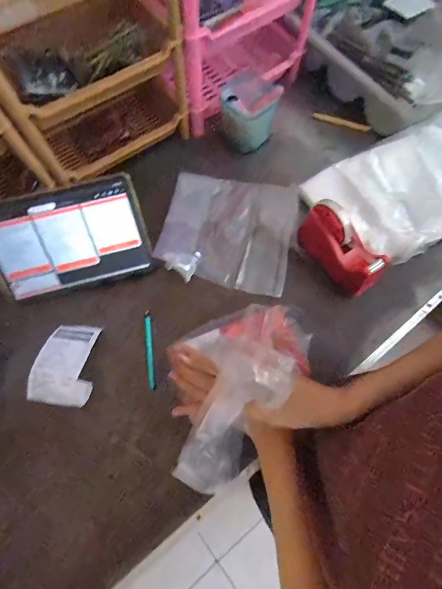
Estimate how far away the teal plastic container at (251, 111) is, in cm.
65.3
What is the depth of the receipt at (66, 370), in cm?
51.3
